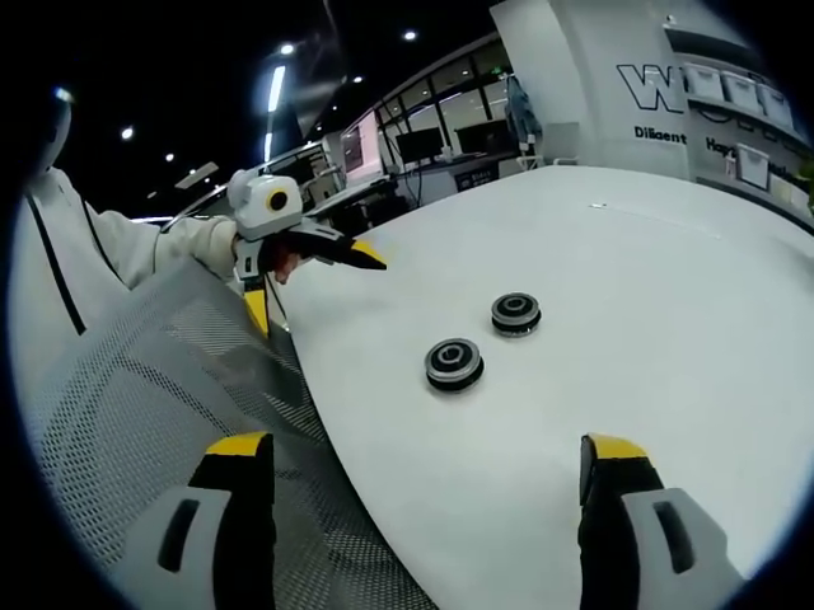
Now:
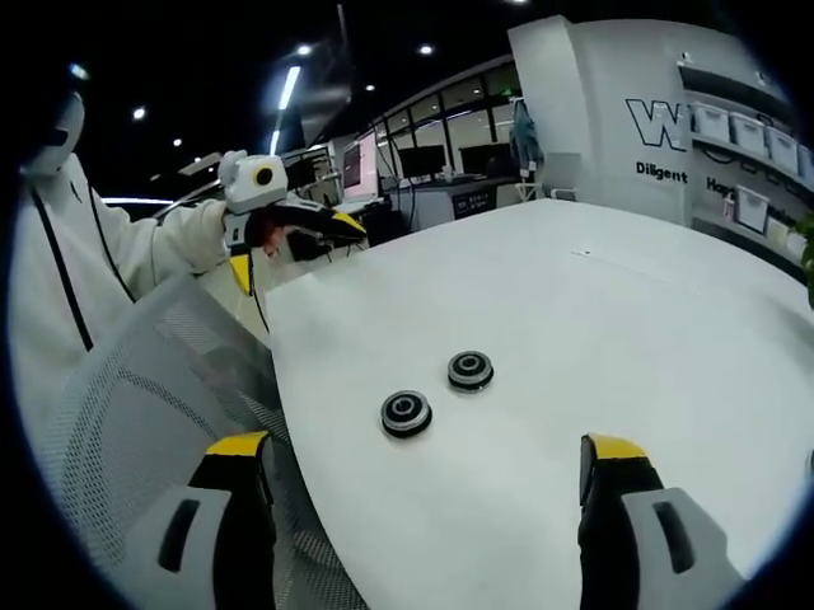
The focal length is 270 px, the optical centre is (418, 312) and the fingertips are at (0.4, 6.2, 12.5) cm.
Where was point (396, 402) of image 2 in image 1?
[442, 351]
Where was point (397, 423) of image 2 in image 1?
[445, 374]
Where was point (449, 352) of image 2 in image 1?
[490, 299]
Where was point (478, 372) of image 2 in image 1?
[525, 313]
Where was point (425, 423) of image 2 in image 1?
[477, 372]
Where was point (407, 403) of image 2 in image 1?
[455, 351]
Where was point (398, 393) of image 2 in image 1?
[444, 341]
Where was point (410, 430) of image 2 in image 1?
[460, 381]
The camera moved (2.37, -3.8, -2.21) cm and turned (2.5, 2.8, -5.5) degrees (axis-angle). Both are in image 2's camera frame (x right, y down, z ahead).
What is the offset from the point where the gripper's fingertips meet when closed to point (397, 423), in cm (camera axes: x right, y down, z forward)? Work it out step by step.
In image 1: (445, 374)
Lens distortion: too large to triangulate
Depth by eye ~ 20.9 cm
Right of the camera ~ -1.7 cm
Down from the camera ~ 9.2 cm
From the fingertips = (right, down, depth) - fingertips = (-1.7, 9.2, 20.9) - (0.4, 6.2, 12.5) = (-2.1, 3.0, 8.4) cm
If I closed now, would that point be between the fingertips? no
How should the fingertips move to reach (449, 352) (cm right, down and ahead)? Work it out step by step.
In image 1: (490, 299)
Lens distortion: small
Without the rotation = (490, 299) rotated by (-2.5, -2.8, 5.5) degrees = (476, 317)
Shift in y = 317 - 352 = -35 px
Pixels from centre = 317 - 312 = 5 px
Depth = (focal length * move down - pixels from centre * move ahead) / shift = (270 * (-3.8) - 5 * (-2.21)) / (-35) = (-1026 - (-11.05)) / (-35) = -1014.95 / (-35) = 29.0 cm
Right of the camera = (x - centre x) * depth / focal length = (449 - 418) * 29.0 / 270 = 3.3 cm
Down from the camera = (y - centre y) * depth / focal length = (352 - 312) * 29.0 / 270 = 4.3 cm
From the fingertips = (right, down, depth) - fingertips = (3.3, 4.3, 29.0) - (0.4, 6.2, 12.5) = (2.9, -1.9, 16.5) cm
If I closed now, would that point be between the fingertips? no
